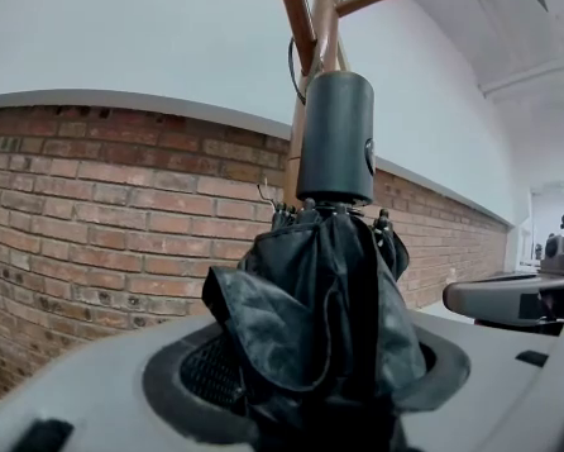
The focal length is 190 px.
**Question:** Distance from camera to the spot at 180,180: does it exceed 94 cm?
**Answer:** No

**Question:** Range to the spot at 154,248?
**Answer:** 48.9 cm

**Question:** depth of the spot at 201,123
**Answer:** 50.4 cm

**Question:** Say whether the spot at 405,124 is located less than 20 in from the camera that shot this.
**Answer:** No

